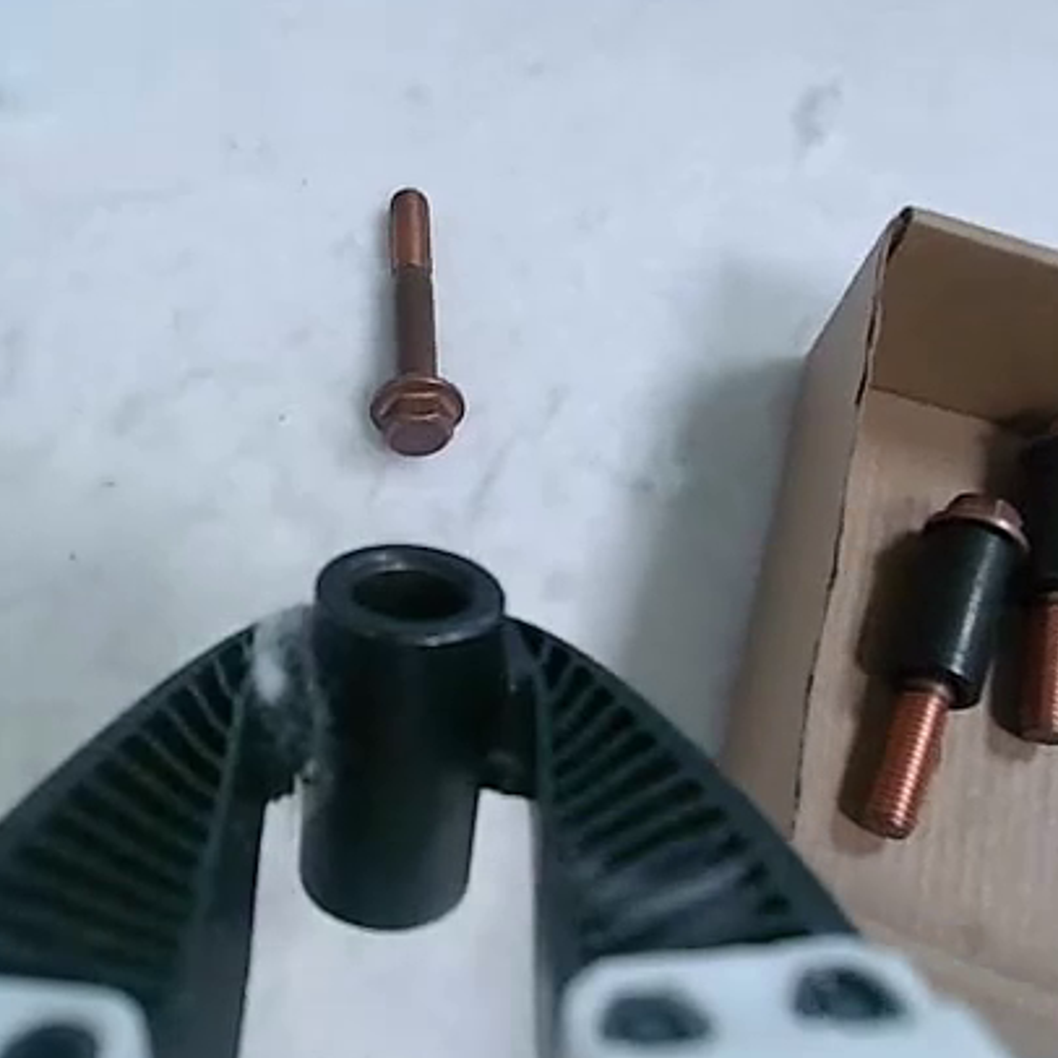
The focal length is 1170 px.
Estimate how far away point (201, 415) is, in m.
0.265
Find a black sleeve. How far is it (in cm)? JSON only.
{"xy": [405, 741], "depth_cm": 11.8}
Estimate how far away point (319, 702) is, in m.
0.119
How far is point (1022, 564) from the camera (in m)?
0.244
